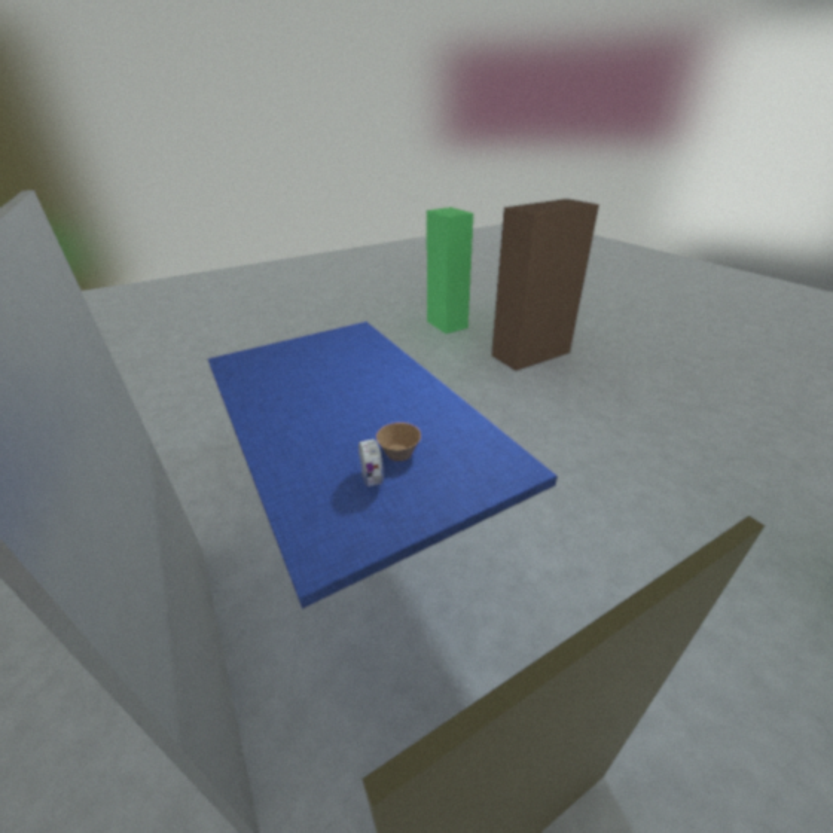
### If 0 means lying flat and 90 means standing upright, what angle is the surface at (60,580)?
90 degrees

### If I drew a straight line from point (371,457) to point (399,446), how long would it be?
14.3 centimetres

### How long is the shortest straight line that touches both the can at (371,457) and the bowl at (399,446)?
1.1 centimetres

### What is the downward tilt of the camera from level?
35 degrees

